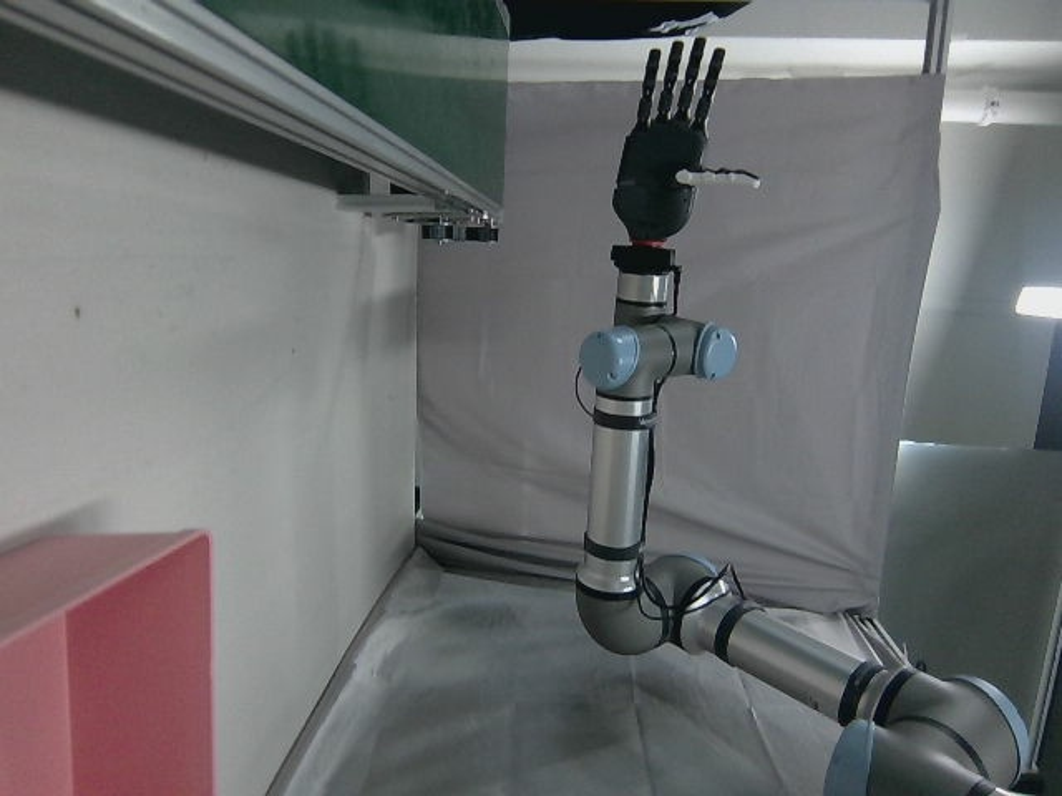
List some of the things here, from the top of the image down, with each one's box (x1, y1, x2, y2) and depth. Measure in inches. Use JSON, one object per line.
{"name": "black plastic object", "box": [612, 38, 725, 242], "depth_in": 41.9}
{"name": "gray curtain", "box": [418, 76, 943, 612], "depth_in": 58.5}
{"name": "black plastic object", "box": [611, 245, 675, 275], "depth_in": 42.3}
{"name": "pink plastic box", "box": [0, 531, 214, 796], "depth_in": 20.3}

